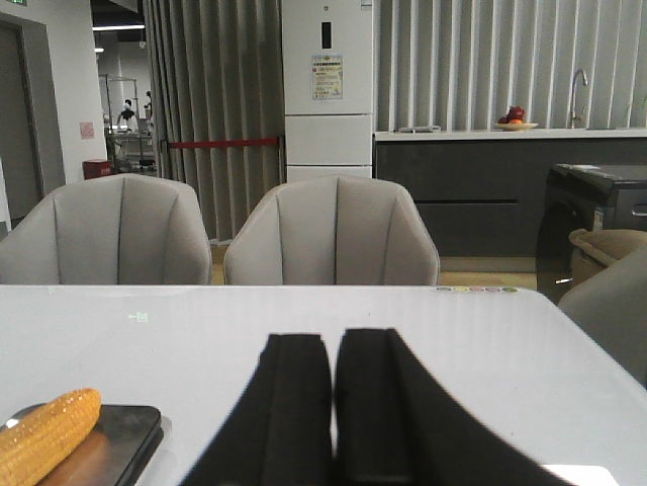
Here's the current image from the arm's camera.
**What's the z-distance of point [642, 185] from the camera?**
155.9 centimeters

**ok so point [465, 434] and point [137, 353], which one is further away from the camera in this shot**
point [137, 353]

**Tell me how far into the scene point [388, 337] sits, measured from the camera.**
11.5 centimeters

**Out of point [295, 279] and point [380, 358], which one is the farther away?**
point [295, 279]

